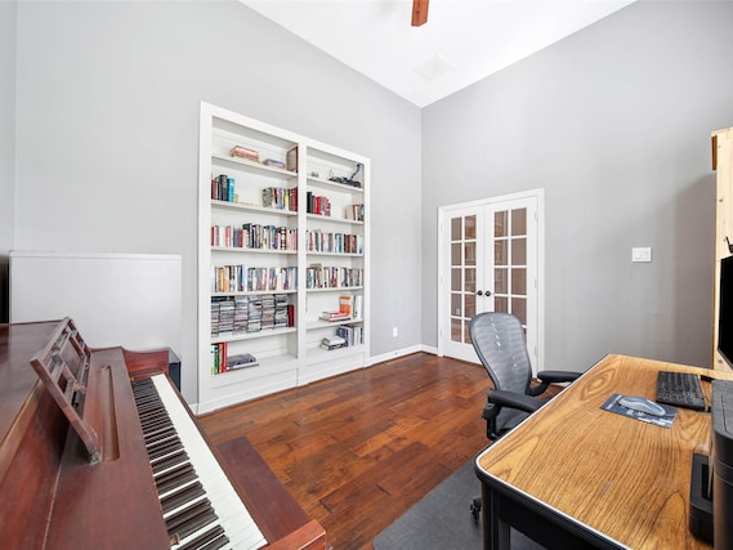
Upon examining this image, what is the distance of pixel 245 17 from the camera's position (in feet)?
8.62

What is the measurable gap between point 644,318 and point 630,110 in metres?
1.80

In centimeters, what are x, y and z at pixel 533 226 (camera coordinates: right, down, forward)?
(177, -51, 310)

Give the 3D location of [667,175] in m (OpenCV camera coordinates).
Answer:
(2.43, -0.80, 2.32)

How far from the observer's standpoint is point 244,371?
259 centimetres

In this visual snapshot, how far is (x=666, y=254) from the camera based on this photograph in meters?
2.33

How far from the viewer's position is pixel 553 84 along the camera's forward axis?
2969 mm

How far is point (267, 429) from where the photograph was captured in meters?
2.16

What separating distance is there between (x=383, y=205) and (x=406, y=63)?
1.55 metres

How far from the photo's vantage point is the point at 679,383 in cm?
119

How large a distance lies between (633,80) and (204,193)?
374 centimetres

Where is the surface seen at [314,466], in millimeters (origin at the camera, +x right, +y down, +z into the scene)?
(-298, 1125, 1756)

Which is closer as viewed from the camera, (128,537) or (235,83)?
(128,537)

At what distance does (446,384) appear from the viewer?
9.78ft

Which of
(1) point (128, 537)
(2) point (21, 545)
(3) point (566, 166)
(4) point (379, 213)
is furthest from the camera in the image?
(4) point (379, 213)

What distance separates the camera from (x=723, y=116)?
2.11 metres

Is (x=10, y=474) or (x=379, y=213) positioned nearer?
(x=10, y=474)

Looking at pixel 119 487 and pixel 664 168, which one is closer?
pixel 119 487

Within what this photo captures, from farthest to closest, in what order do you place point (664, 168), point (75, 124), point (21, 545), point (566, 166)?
point (566, 166)
point (664, 168)
point (75, 124)
point (21, 545)

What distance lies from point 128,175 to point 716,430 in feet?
9.53

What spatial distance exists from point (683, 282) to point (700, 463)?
238cm

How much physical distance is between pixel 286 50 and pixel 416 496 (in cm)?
370

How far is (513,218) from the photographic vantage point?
128 inches
